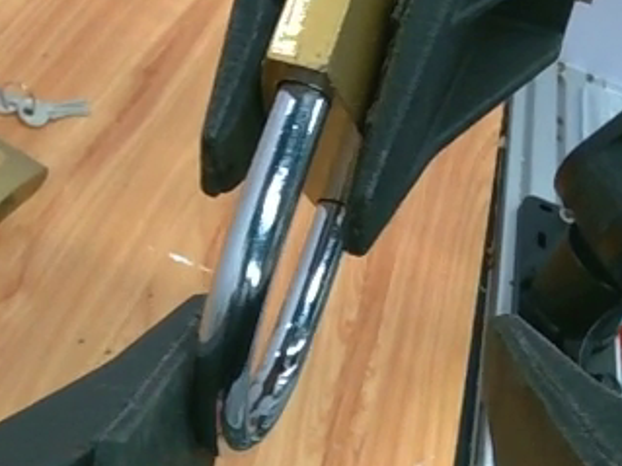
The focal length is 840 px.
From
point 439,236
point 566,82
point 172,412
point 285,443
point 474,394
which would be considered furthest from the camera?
point 566,82

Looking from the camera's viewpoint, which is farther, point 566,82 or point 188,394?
point 566,82

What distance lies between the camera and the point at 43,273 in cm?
45.3

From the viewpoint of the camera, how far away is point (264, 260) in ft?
0.36

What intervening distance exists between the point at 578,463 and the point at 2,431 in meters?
0.06

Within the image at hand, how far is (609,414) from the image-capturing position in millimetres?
93

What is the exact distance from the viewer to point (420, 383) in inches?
18.78

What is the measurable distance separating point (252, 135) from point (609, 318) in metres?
0.42

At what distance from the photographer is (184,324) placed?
125 millimetres

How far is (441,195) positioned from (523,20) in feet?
1.42

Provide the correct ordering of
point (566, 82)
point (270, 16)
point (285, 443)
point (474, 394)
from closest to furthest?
point (270, 16) < point (285, 443) < point (474, 394) < point (566, 82)

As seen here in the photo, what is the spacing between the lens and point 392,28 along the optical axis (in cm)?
12.5

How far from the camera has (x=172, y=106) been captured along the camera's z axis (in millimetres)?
568

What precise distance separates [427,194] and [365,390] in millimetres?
176

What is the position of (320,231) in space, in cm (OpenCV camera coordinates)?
(0.2, 0.0, 12.7)

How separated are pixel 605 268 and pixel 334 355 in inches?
6.57

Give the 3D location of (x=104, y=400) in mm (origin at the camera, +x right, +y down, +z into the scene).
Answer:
(-23, 19, 96)

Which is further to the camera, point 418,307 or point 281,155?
point 418,307

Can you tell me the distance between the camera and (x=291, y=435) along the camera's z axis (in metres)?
0.43

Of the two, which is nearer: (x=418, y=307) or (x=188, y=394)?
(x=188, y=394)

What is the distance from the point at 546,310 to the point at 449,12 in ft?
1.37

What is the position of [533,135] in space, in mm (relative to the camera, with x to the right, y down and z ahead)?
(180, -79, 671)

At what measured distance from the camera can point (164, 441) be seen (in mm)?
98
